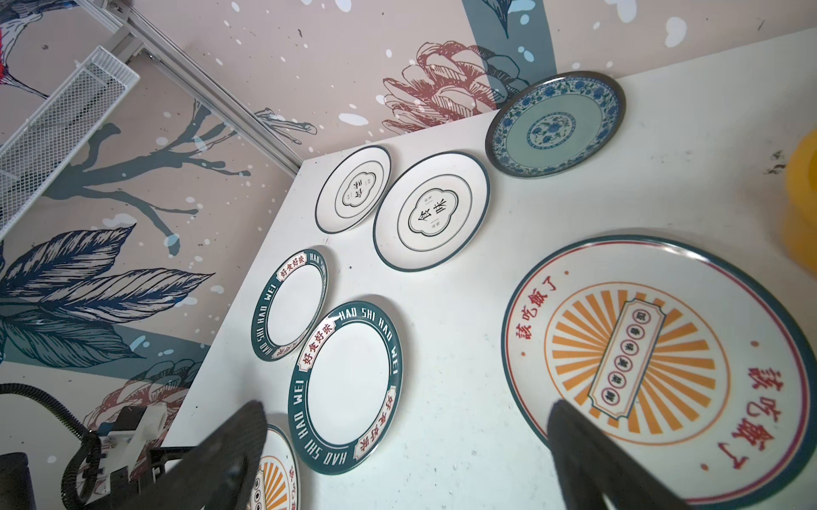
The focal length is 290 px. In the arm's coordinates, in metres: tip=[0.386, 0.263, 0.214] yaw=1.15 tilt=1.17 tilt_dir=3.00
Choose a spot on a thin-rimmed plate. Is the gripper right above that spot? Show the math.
Thin-rimmed plate: pixel (432, 209)
Spot straight below the gripper: (538, 445)
Gap right in the image ≈ -0.069 m
Gap up in the image ≈ 0.265 m
Image right, in the arm's axes = (cos(yaw), sin(yaw)) = (cos(1.15), sin(1.15)) = (0.408, 0.913)
Image up, in the arm's axes = (-sin(yaw), cos(yaw)) = (-0.913, 0.408)
Move = gap right × image right + gap up × image up = -0.069 × (0.408, 0.913) + 0.265 × (-0.913, 0.408) = (-0.270, 0.045) m
Goal = tip + move = (0.386, 0.263) + (-0.270, 0.045) = (0.116, 0.308) m
Length of the move = √((-0.270)² + 0.045²) = 0.274 m
Lined up (within 0.02 m)? 0.274 ≥ 0.02, so no
